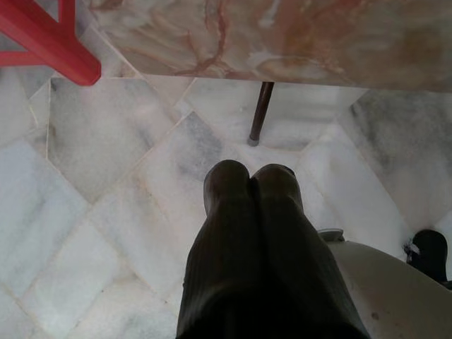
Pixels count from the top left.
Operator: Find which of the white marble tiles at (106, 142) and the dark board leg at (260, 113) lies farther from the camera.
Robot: the white marble tiles
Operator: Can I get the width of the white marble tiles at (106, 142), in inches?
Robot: 11.7 inches
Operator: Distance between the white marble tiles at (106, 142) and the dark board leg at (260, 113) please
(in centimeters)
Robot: 39.0 centimeters
